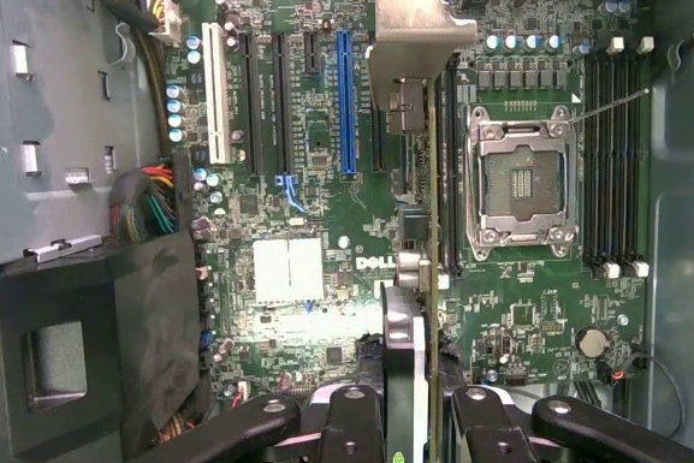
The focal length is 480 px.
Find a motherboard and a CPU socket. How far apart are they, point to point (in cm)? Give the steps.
Motherboard: pixel (310, 188), depth: about 31.2 cm
CPU socket: pixel (520, 161), depth: about 31.6 cm
Difference across the image: about 14.0 cm
Depth difference = 31.6 - 31.2 = 0.4 cm
Straight-line distance = sqrt(difference across the image^2 + depth difference^2) = sqrt(14.0^2 + 0.4^2) = 14.0 cm
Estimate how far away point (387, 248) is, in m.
0.320
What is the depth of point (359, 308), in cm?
32.3
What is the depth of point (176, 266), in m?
0.263
